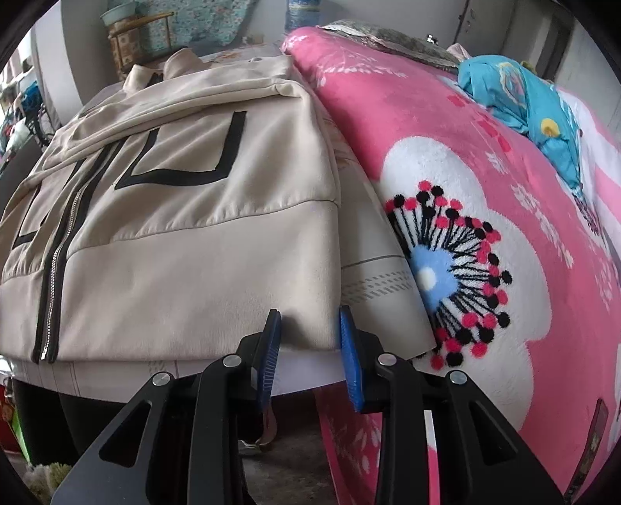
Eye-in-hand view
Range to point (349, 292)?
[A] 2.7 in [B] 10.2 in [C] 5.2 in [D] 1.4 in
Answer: [C] 5.2 in
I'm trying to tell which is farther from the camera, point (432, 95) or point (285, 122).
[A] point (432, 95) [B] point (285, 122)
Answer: [A] point (432, 95)
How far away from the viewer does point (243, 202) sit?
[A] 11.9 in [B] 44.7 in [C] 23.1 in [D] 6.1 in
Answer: [D] 6.1 in
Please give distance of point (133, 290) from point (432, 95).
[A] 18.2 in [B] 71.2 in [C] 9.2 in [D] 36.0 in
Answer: [A] 18.2 in
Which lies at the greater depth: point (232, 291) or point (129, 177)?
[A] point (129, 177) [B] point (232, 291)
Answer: [A] point (129, 177)
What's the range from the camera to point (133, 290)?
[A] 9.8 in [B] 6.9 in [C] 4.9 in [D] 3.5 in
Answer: [C] 4.9 in
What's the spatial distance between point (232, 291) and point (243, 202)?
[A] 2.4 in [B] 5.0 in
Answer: [A] 2.4 in
